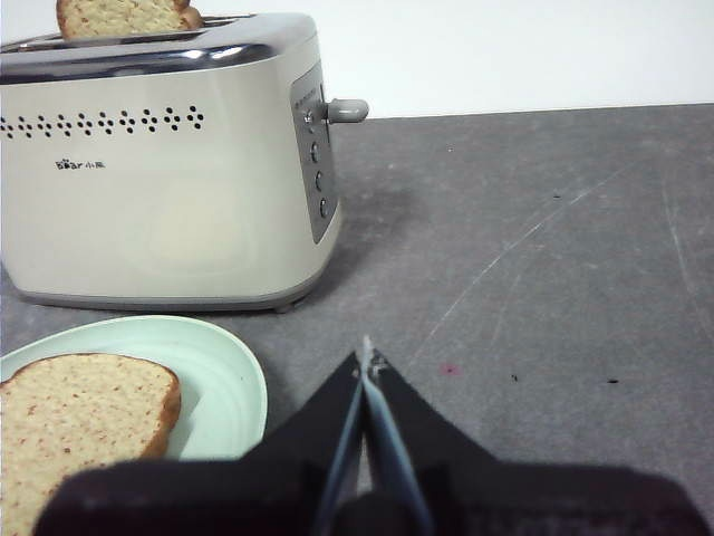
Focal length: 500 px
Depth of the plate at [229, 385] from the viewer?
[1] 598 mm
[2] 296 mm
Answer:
2
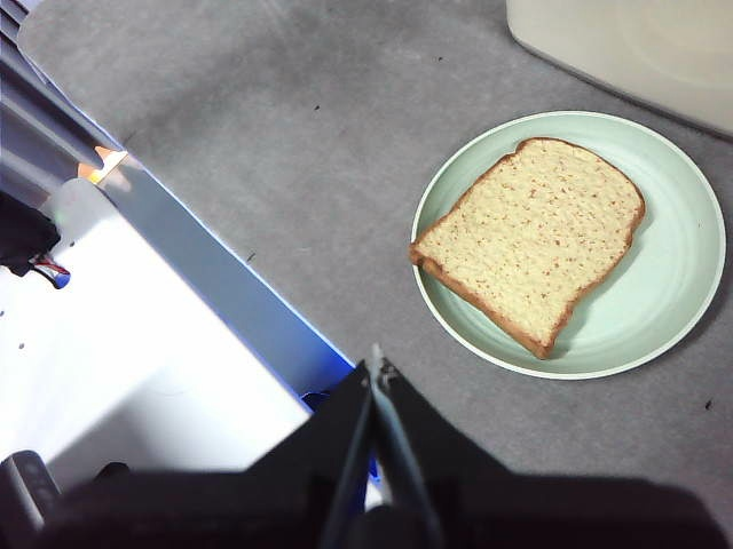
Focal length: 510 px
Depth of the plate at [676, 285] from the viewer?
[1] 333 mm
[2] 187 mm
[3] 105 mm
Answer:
1
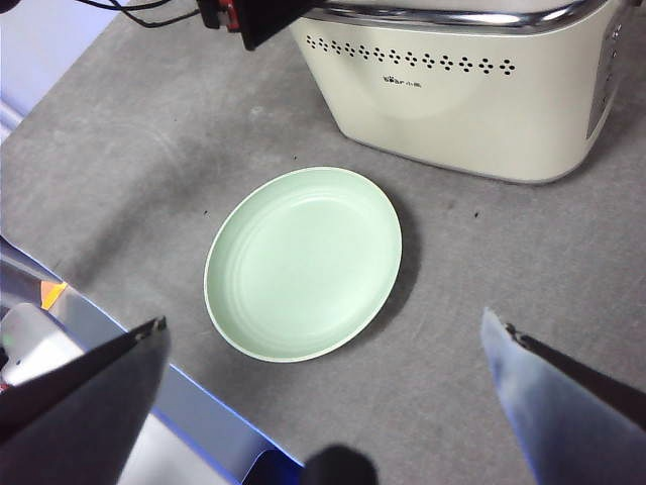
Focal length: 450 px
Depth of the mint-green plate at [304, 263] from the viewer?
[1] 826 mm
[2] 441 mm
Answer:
2
